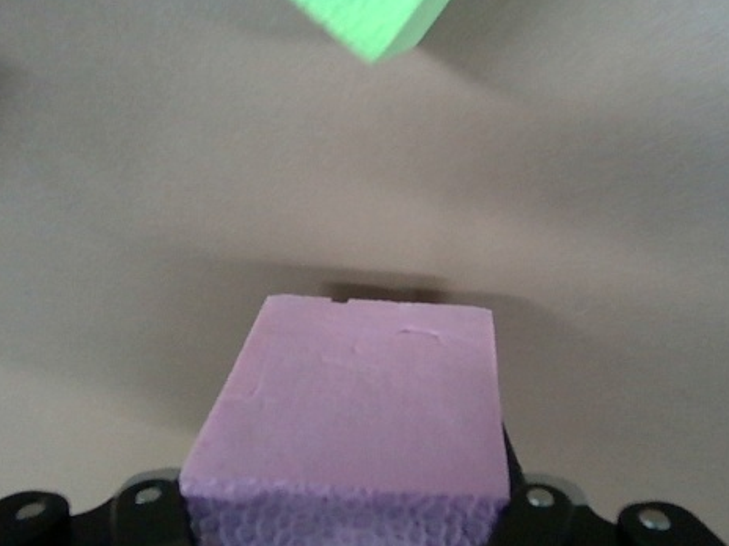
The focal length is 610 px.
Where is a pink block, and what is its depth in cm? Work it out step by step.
Location: (343, 473)
Opposite edges: (196, 445), (503, 449)
Apparent span = √((503 − 196)² + (449 − 445)²) = 307 px
Actual span ≈ 5.8 cm
Depth = focal length × actual span / apparent span = 610 × 5.8 / 307 = 11.5 cm
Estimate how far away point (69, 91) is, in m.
0.173
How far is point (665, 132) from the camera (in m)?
0.161
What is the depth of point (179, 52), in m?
0.166
